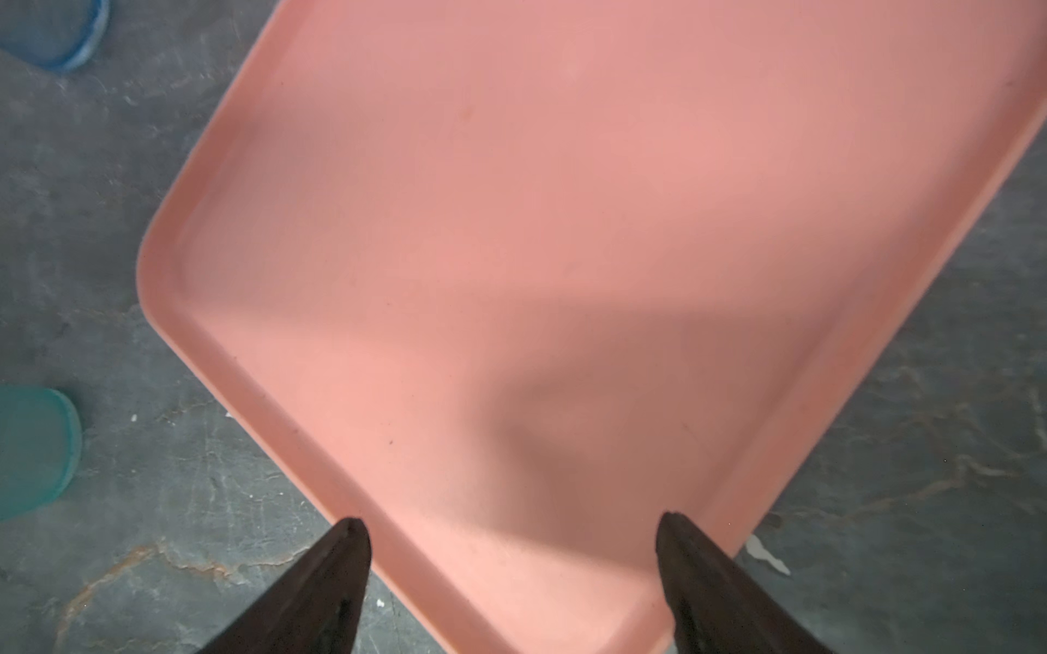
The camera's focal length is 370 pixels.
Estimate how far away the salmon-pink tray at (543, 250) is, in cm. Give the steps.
Physical size ≈ 30.8 cm
Opposite edges: (155, 327), (897, 327)
Size in the image = 897 - 155 = 742 px
Depth = focal length * physical size / size in the image = 370 * 30.8 / 742 = 15.4 cm
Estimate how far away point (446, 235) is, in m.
0.153
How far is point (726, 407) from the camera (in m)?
0.125
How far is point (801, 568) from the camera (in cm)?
11.7
